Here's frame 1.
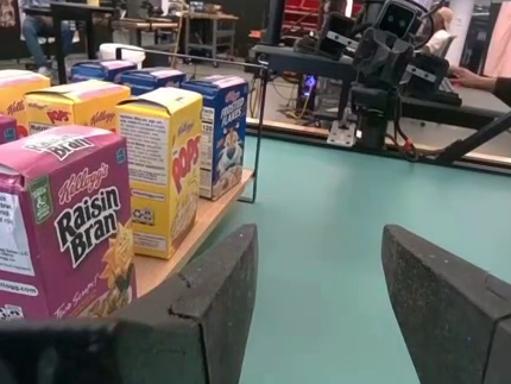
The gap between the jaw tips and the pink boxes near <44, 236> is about 12.2 cm.
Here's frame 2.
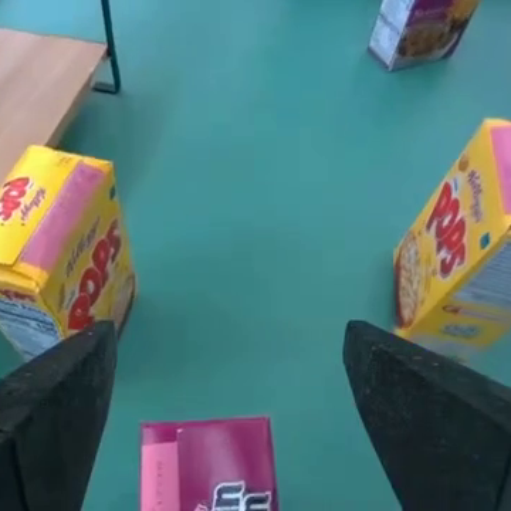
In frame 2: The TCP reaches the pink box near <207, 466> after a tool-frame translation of 0.5 cm left, 4.9 cm down and 1.1 cm forward.
